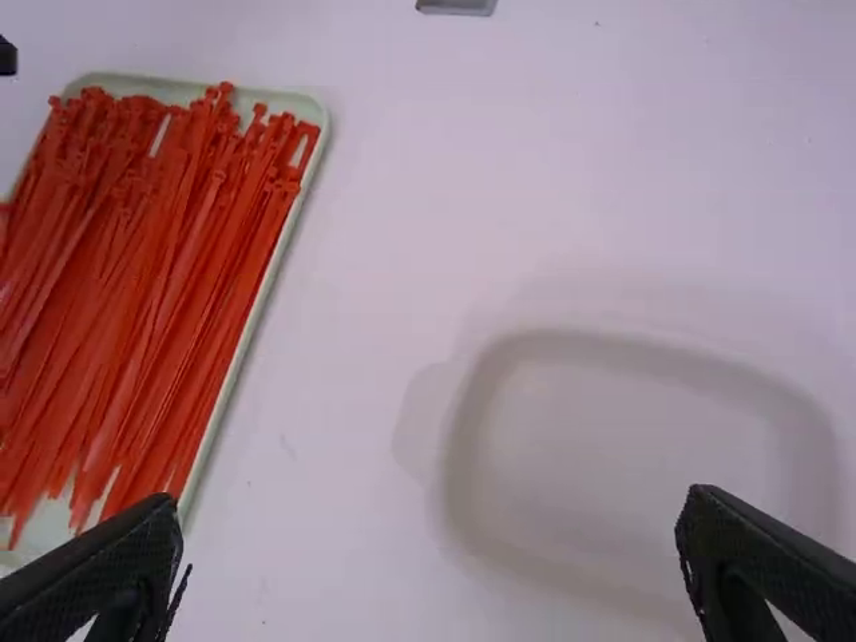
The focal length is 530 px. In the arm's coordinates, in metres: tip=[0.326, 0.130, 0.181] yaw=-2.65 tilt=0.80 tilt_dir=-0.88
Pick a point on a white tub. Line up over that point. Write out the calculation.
White tub: at (629, 456)
Spot straight below the gripper: (510, 508)
Error right in the image ≈ 0.067 m
Error up in the image ≈ 0.028 m
Image right, in the arm's axes = (cos(yaw), sin(yaw)) = (cos(-2.65), sin(-2.65)) = (-0.882, -0.472)
Image up, in the arm's axes = (-sin(yaw), cos(yaw)) = (0.472, -0.882)
Move = error right * image right + error up * image up = 0.067 * (-0.882, -0.472) + 0.028 * (0.472, -0.882) = (-0.046, -0.056) m
Goal = tip + move = (0.326, 0.130) + (-0.046, -0.056) = (0.280, 0.074) m
Length of the move = sqrt((-0.046)^2 + (-0.056)^2) = 0.072 m
Lined up already (within 0.02 m)? 0.072 >= 0.02, so no
